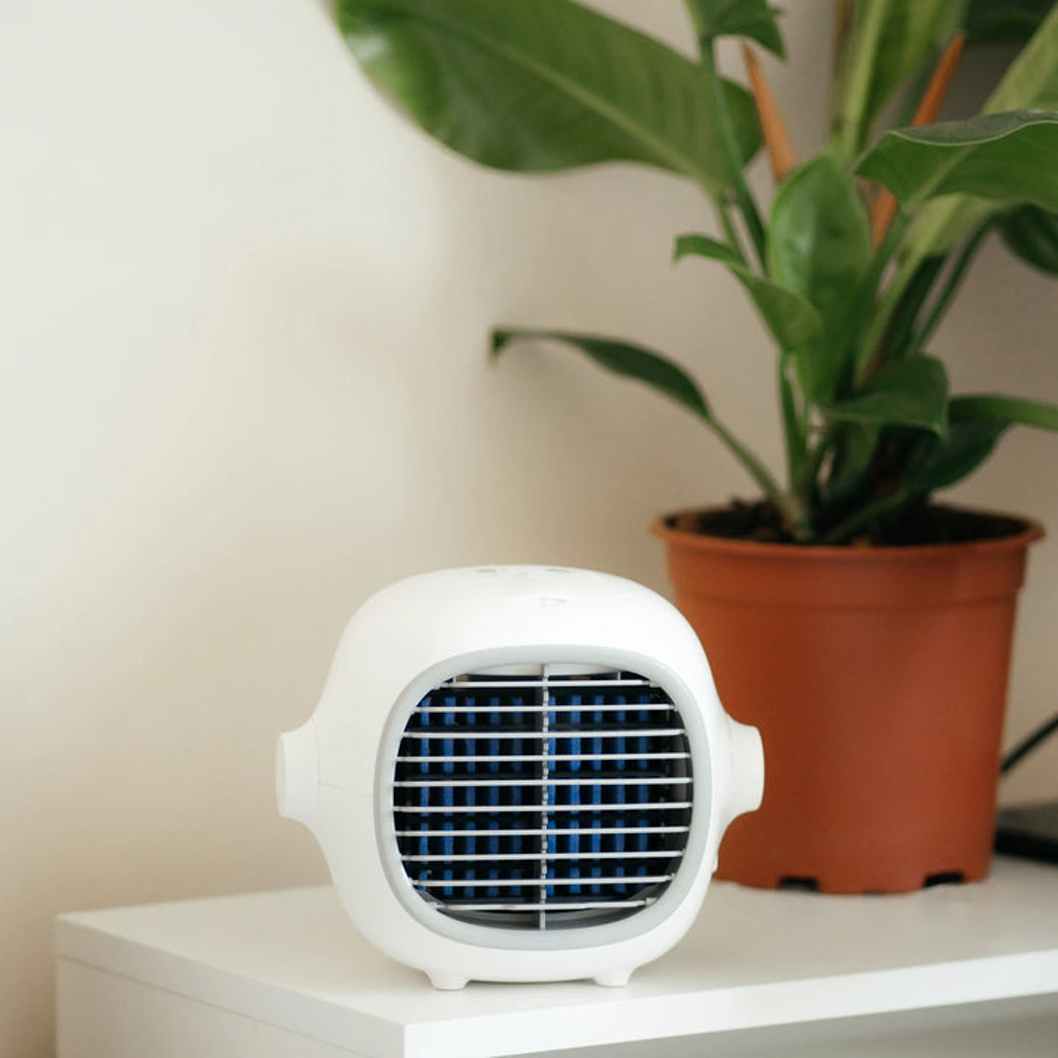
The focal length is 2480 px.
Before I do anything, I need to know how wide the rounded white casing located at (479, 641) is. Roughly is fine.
18 cm
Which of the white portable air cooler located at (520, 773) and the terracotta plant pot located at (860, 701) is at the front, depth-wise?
the white portable air cooler
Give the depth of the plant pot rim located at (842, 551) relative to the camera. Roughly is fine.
112 cm
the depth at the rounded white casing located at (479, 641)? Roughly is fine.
95 cm
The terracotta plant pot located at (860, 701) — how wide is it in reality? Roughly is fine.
16 cm
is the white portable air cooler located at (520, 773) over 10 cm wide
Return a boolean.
true
